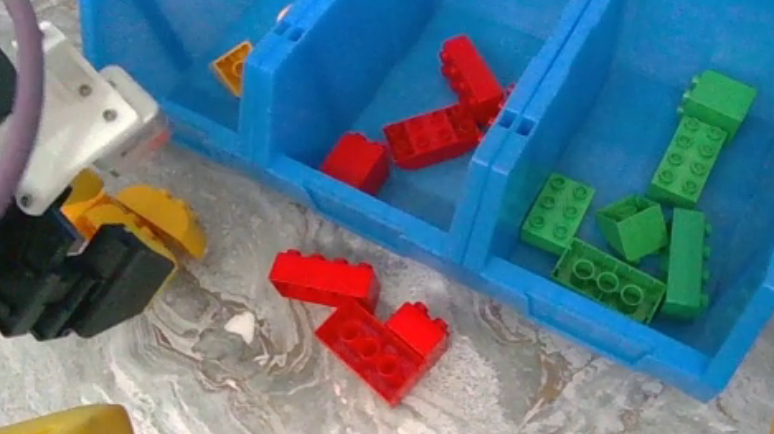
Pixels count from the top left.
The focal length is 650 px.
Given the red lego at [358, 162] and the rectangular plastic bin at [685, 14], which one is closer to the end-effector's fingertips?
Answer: red lego
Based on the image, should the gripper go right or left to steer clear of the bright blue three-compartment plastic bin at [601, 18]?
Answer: left
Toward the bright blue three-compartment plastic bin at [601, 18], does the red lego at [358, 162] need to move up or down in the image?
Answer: up
